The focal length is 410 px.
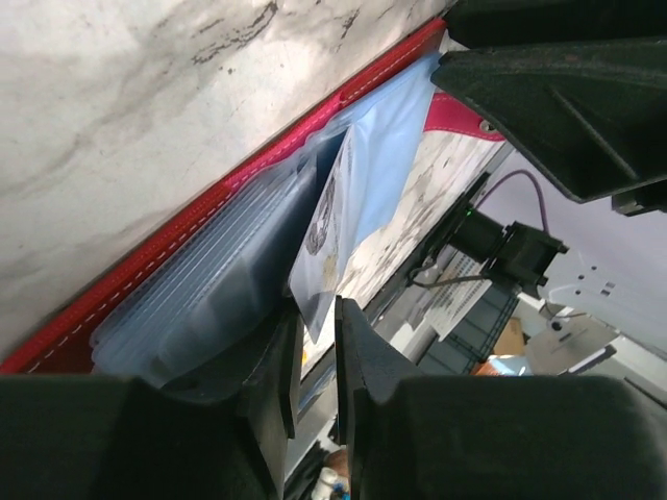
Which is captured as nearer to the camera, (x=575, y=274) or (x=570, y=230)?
(x=575, y=274)

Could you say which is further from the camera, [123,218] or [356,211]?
[356,211]

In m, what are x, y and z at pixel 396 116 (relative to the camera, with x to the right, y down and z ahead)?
(0.021, -0.049, 0.144)

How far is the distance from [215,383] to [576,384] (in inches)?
2.24

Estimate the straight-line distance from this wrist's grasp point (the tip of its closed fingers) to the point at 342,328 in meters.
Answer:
0.04

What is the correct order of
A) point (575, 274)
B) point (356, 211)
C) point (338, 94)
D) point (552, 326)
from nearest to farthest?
point (338, 94), point (356, 211), point (575, 274), point (552, 326)

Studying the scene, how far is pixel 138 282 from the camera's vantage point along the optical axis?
8.8 cm

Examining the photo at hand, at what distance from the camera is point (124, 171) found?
2.81 inches

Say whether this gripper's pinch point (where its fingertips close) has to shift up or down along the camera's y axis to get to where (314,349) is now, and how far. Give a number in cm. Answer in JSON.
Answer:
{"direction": "down", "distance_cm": 5.2}

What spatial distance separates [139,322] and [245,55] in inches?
2.29

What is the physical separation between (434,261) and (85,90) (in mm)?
509

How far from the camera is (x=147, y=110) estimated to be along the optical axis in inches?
2.68

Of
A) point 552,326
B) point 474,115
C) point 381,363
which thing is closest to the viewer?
point 381,363

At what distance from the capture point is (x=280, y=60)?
88 millimetres

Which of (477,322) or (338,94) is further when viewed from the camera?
(477,322)

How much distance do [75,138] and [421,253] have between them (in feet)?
1.57

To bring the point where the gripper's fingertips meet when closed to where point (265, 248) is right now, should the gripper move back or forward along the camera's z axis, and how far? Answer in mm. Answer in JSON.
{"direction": "back", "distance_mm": 42}

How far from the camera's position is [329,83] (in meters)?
0.11

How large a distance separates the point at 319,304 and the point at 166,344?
0.219 feet

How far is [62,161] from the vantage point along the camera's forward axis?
61 millimetres

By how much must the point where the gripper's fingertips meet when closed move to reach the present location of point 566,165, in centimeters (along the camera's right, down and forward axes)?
(9.6, -5.4, 0.8)

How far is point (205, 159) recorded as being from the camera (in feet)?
0.28

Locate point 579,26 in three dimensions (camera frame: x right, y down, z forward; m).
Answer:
(0.083, -0.078, 0.138)

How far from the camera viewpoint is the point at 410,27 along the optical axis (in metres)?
0.13

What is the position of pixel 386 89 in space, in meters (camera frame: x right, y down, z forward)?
(0.016, -0.053, 0.129)

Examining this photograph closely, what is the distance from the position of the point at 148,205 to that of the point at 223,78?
29mm

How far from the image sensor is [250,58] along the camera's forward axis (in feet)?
0.27
